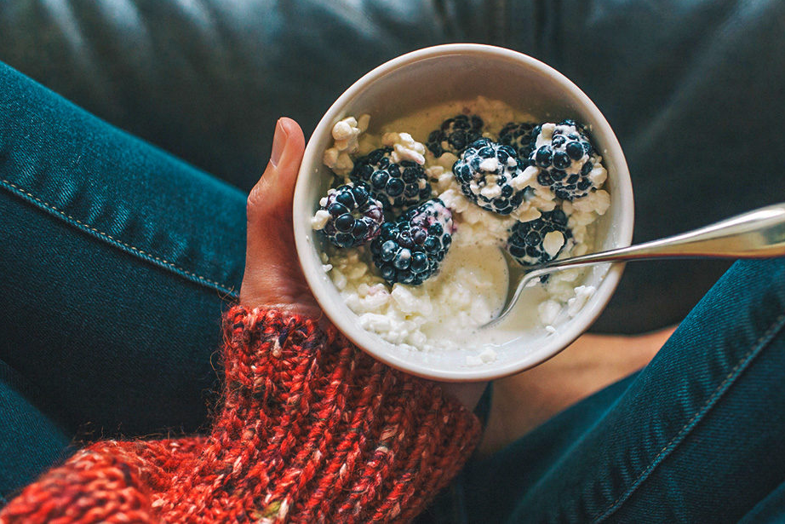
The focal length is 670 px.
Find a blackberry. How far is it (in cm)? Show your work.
Pixel: (413, 244)
Edges: (381, 278), (447, 208)
Size in pixels = √((447 − 381)² + (278 − 208)²) = 96 px
Actual size ≈ 3.6 cm
Depth = focal length × actual size ÷ size in pixels = 670 × 3.6 ÷ 96 = 25.1 cm
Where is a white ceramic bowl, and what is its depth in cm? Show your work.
Pixel: (433, 90)
Edges: (458, 44), (467, 379)
Size in pixels = √((467 − 458)² + (379 − 44)²) = 335 px
Actual size ≈ 12.2 cm
Depth = focal length × actual size ÷ size in pixels = 670 × 12.2 ÷ 335 = 24.4 cm
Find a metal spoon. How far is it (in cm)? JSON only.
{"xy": [699, 244], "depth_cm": 22.0}
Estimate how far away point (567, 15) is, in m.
0.313
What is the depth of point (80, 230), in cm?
28.5
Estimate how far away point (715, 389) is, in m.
0.256
